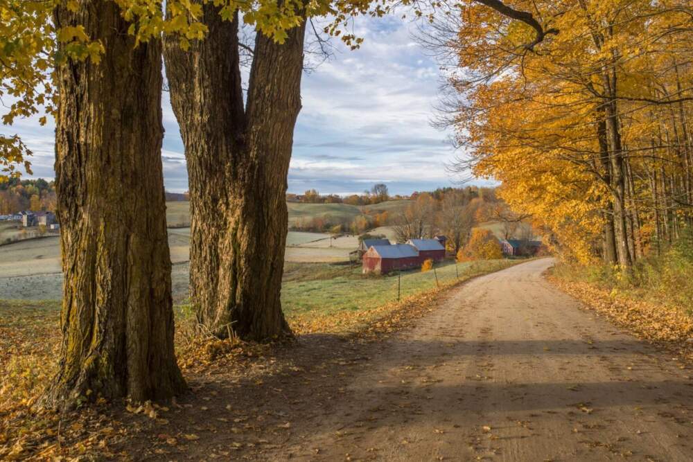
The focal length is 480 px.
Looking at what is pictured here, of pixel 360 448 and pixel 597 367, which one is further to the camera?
pixel 597 367

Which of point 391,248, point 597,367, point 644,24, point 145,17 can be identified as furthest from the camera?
point 391,248

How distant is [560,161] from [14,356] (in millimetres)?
16827

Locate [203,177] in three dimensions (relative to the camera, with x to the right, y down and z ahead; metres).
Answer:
(-2.26, -0.84, 7.63)

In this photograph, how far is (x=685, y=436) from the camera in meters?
4.60

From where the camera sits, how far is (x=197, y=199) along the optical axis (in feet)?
25.3

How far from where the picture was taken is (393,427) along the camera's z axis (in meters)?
4.85

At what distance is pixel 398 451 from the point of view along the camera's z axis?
4.30 m

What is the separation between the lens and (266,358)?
22.8 ft

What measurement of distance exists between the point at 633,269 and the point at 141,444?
52.8 feet

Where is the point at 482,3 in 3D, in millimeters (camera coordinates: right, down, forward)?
(2051, -3434, 7273)

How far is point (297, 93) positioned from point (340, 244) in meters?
66.3

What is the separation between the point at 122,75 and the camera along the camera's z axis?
4.76 meters

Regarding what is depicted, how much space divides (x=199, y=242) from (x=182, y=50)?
9.82 ft

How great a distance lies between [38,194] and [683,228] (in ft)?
120

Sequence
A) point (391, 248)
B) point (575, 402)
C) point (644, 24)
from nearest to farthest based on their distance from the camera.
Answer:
point (575, 402)
point (644, 24)
point (391, 248)

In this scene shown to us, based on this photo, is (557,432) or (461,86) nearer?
(557,432)

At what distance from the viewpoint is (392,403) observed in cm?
555

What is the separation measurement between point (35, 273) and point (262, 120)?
129 ft

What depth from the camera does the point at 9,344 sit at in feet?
34.3

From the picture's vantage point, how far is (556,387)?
6086 millimetres

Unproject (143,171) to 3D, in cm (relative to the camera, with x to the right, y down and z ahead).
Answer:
(-207, -61, 492)

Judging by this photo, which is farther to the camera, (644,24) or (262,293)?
(644,24)
